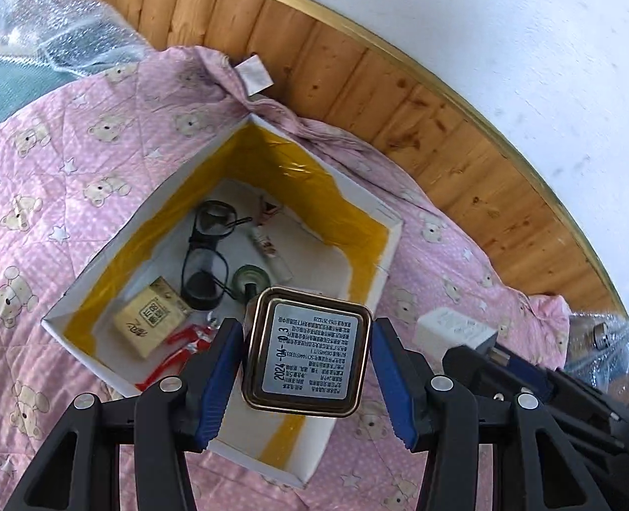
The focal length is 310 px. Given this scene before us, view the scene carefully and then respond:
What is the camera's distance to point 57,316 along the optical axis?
0.523ft

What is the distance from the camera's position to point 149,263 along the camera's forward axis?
298 mm

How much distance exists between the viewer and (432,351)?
151 mm

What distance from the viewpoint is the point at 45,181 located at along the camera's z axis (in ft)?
0.910

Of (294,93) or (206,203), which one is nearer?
(206,203)

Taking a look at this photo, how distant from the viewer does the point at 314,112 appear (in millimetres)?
484

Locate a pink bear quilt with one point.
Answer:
[22,217]

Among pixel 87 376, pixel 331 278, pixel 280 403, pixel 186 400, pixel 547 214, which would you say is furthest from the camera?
pixel 547 214

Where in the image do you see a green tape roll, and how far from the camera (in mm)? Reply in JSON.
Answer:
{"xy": [251, 279], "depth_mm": 353}

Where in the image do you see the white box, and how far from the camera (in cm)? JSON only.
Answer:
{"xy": [385, 252], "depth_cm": 33.3}

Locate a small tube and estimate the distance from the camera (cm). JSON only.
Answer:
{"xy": [271, 252], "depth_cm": 38.1}

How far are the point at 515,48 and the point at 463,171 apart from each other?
23.4cm

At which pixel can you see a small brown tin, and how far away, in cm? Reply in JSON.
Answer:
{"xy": [308, 354], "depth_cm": 11.0}

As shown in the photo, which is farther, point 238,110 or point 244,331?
point 238,110

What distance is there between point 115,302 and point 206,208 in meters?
0.164

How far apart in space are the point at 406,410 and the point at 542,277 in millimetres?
687

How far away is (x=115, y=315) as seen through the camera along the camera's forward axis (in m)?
0.257

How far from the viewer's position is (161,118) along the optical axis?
389 mm

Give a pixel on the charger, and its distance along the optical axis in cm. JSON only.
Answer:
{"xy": [455, 334], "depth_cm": 14.8}

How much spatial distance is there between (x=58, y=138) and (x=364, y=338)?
0.452 m

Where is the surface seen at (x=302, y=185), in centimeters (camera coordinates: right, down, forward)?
(-1.4, -8.6, 37.1)

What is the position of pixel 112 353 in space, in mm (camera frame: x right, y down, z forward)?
(-198, 99, 243)

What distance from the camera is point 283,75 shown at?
446 mm
